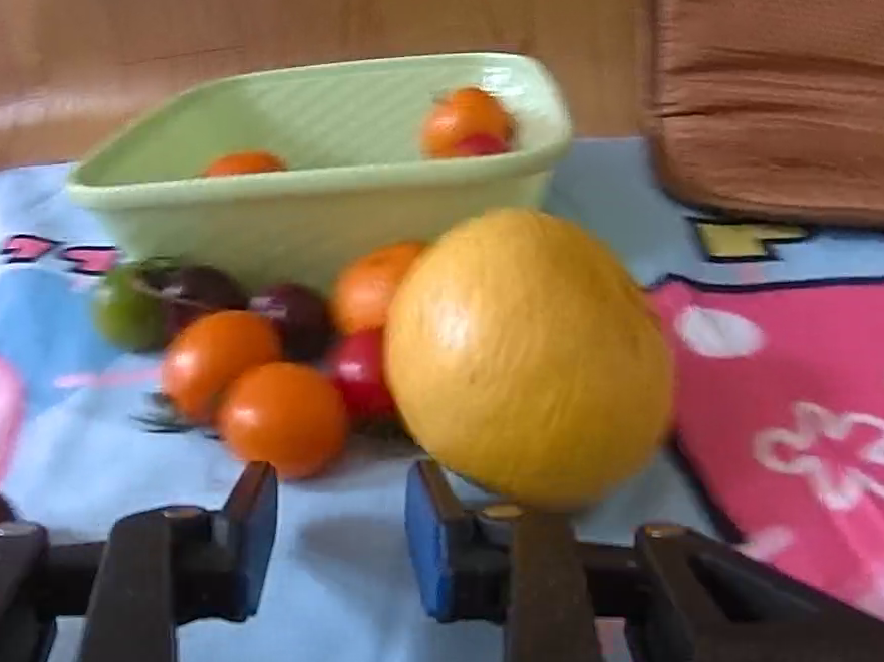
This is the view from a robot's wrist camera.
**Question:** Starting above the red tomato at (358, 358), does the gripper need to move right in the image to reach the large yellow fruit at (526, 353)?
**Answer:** Yes

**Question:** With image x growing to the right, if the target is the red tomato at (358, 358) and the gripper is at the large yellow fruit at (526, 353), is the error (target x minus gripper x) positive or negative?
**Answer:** Negative

